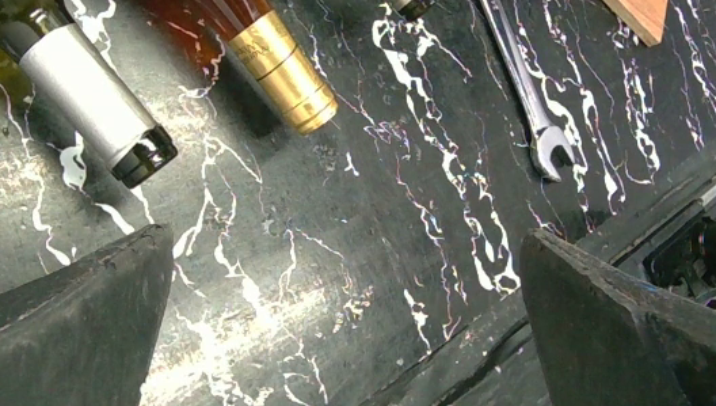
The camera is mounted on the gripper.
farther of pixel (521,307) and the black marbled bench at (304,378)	Pixel (521,307).
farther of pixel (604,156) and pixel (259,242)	Pixel (604,156).
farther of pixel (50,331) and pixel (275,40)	Pixel (275,40).
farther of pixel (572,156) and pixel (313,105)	Pixel (572,156).
